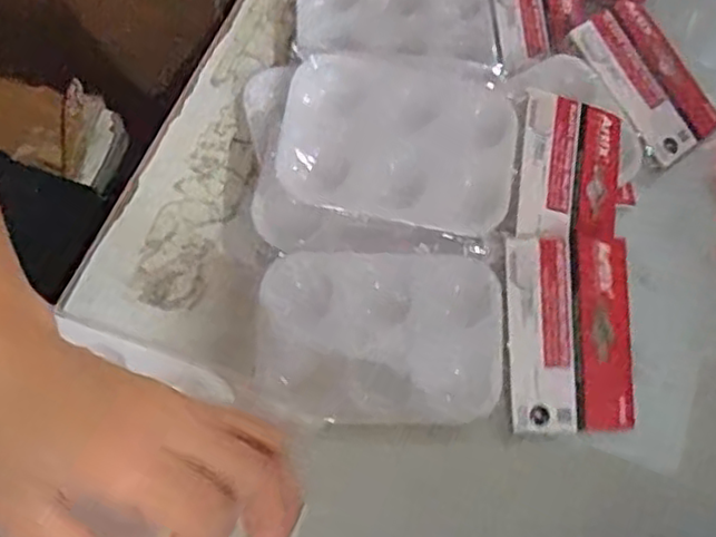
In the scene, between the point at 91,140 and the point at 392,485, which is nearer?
the point at 392,485

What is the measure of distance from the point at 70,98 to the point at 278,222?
1.078 feet

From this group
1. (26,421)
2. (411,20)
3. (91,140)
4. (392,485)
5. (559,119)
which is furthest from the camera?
(91,140)

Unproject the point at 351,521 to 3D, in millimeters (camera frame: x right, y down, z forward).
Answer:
(-3, 122, 360)

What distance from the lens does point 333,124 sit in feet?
1.296

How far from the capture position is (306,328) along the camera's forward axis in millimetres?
387

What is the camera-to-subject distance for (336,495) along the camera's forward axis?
1.198 ft

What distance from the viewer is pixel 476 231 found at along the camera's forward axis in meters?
0.391

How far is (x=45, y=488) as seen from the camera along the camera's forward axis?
0.799 feet

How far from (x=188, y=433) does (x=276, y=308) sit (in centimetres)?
13.4

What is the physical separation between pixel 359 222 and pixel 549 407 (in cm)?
13.7

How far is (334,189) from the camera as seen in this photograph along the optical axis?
1.278 feet

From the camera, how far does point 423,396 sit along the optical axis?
1.247 ft

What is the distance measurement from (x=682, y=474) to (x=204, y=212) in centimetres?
29.2

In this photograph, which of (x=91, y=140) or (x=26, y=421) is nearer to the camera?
(x=26, y=421)

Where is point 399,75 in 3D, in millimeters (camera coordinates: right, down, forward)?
(23, -107, 411)

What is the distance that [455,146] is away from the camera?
39.8 centimetres

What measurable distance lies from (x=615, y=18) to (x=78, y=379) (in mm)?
382

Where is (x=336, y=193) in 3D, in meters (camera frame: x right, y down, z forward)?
(-0.011, -0.039, 0.390)

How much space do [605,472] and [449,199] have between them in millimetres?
160

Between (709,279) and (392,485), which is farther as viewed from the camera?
(709,279)

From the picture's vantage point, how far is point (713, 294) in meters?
0.424

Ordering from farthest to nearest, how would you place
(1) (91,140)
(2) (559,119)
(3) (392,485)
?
(1) (91,140)
(2) (559,119)
(3) (392,485)
